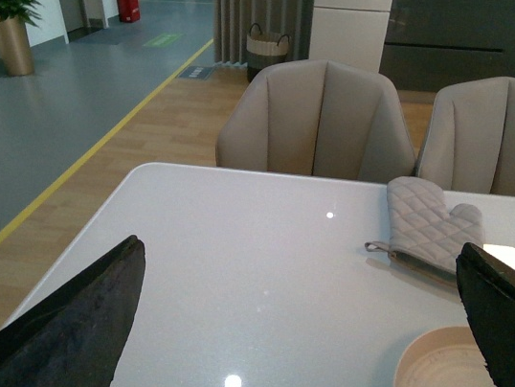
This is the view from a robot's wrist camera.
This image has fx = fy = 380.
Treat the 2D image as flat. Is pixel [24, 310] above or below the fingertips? below
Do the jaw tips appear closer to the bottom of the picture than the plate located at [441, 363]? no
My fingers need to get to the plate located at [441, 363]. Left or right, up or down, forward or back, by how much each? right 19.4 cm / down 33.5 cm / forward 18.6 cm
